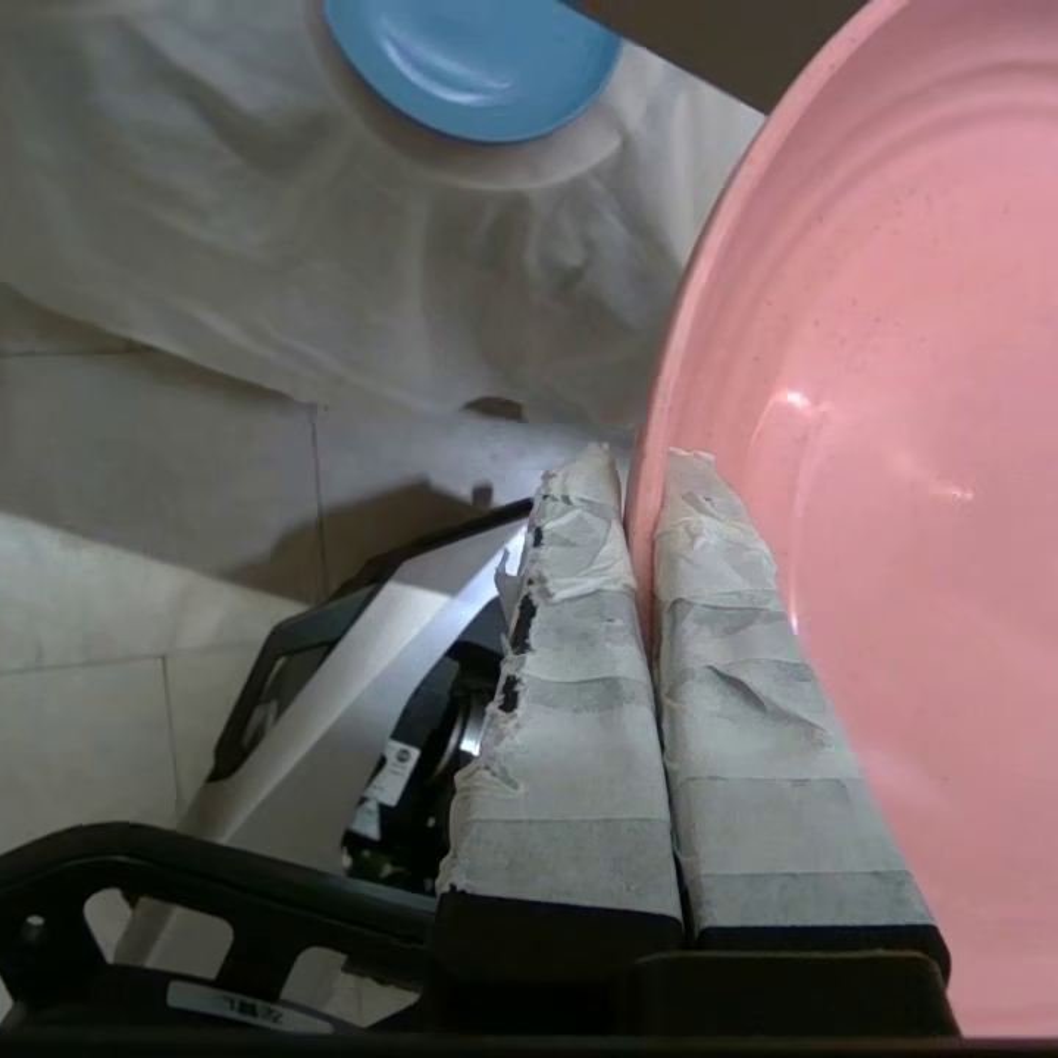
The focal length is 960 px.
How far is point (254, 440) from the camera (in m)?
1.04
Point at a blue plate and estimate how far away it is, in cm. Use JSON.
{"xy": [473, 59], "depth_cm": 58.2}
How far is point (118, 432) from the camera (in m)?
1.00
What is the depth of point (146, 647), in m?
1.04
